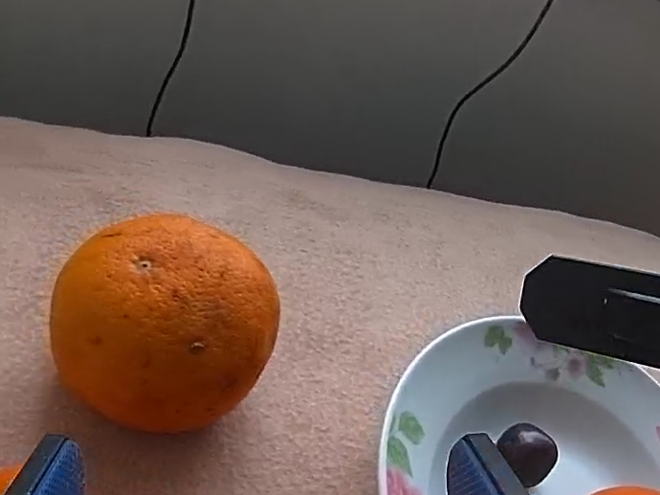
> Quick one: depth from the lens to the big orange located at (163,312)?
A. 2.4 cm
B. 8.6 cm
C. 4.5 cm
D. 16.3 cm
D
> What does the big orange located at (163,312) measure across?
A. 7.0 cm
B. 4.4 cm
A
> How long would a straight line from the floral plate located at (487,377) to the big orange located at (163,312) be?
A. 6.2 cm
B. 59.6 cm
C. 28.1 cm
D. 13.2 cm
D
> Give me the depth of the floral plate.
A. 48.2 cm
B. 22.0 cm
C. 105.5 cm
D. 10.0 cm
B
